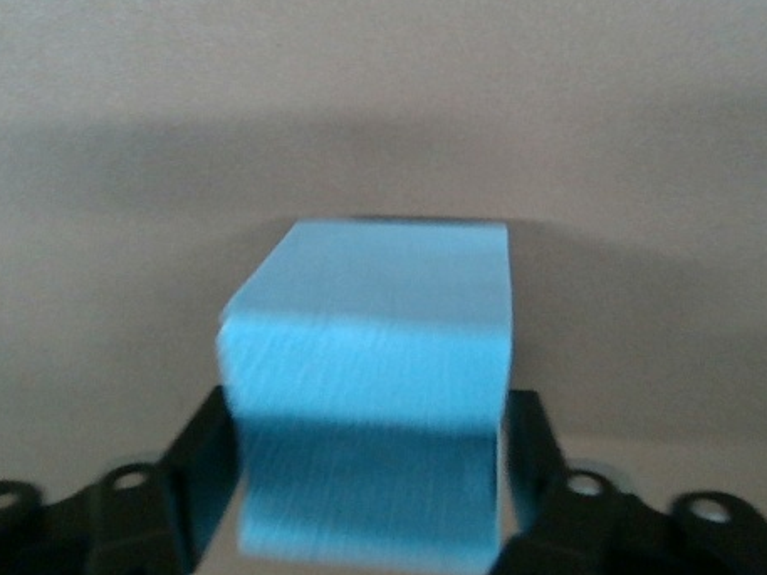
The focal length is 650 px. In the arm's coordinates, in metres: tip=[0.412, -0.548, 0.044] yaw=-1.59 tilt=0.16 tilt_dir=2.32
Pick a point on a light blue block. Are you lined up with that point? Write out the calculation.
Light blue block: at (370, 326)
Where the gripper would land: (375, 443)
Gap right in the image ≈ 0.004 m
Gap up in the image ≈ 0.043 m
Image right, in the arm's axes = (cos(yaw), sin(yaw)) = (cos(-1.59), sin(-1.59)) = (-0.019, -1.000)
Image up, in the arm's axes = (-sin(yaw), cos(yaw)) = (1.000, -0.019)
Move = gap right × image right + gap up × image up = 0.004 × (-0.019, -1.000) + 0.043 × (1.000, -0.019) = (0.043, -0.005) m
Goal = tip + move = (0.412, -0.548) + (0.043, -0.005) = (0.455, -0.553) m
Distance to move = √(0.043² + (-0.005)²) = 0.043 m
Lined up (within 0.02 m)? 0.043 ≥ 0.02, so no
